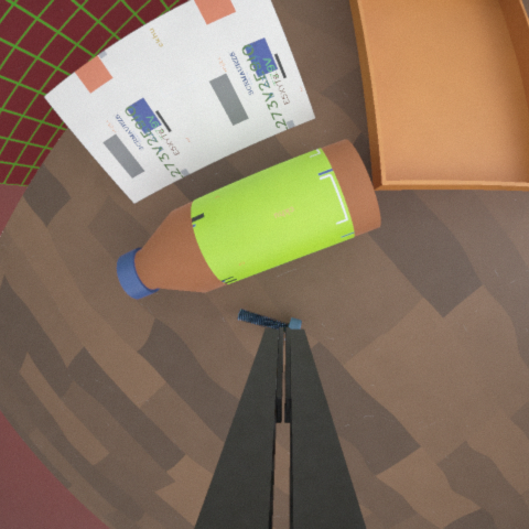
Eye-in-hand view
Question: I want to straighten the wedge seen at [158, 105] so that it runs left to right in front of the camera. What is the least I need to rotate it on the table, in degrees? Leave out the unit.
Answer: 23

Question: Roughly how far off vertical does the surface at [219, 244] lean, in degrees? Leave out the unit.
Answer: 80

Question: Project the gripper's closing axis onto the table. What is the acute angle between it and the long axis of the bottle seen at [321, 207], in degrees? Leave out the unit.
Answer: 22

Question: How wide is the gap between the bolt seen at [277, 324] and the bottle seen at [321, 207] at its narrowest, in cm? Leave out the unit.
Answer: 2

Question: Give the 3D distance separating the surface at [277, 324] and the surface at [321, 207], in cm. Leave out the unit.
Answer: 9

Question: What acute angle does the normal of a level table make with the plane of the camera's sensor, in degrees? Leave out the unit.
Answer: 79

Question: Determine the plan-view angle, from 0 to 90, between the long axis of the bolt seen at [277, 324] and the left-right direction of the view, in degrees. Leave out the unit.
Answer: 15

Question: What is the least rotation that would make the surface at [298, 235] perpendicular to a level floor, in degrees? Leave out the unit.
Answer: 57

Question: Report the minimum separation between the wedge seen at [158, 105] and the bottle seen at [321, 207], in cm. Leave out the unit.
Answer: 3

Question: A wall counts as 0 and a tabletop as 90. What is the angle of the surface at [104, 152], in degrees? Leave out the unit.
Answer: 43

